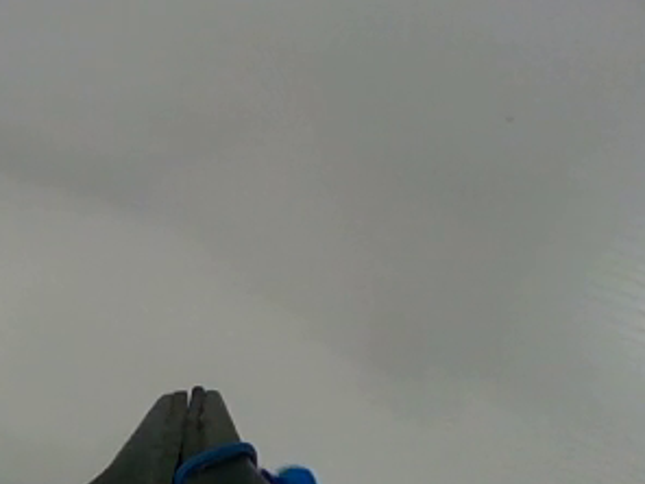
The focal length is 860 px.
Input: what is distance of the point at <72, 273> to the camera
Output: 0.363 meters
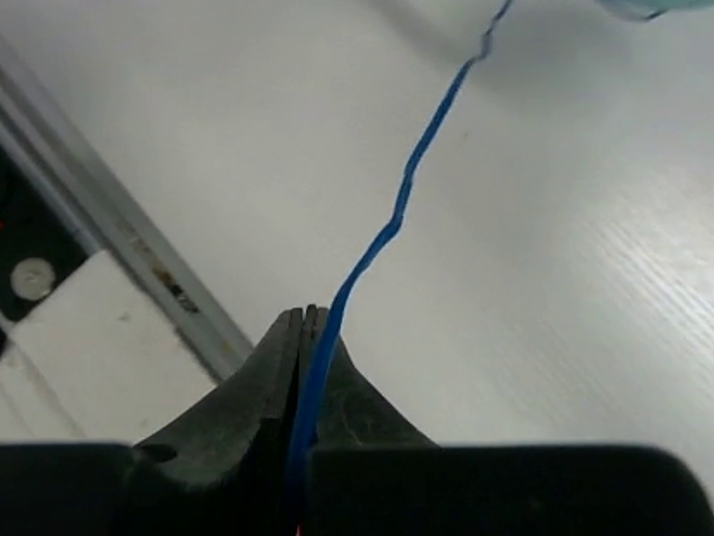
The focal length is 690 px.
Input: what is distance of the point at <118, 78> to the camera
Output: 0.466 meters
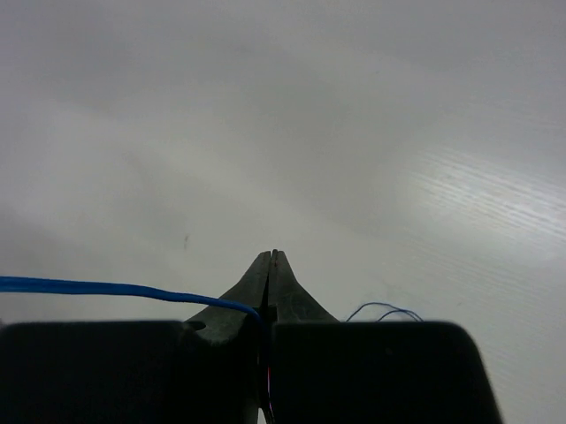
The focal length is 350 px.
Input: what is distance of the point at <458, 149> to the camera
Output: 0.283 meters
